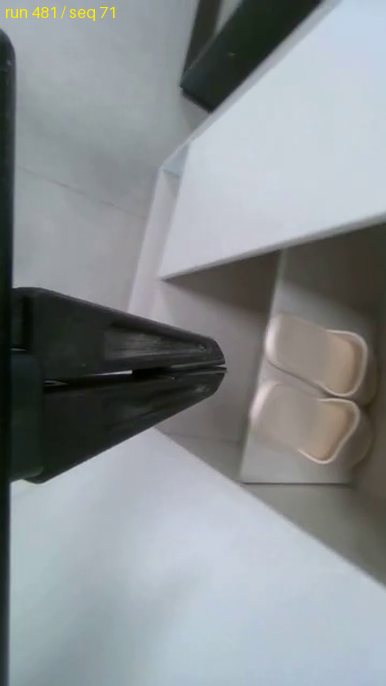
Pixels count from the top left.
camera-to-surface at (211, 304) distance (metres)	0.696
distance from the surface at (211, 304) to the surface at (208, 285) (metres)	0.039
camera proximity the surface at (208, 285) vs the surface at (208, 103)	surface at (208, 285)
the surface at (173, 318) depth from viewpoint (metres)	0.652
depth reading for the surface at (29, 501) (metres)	0.624
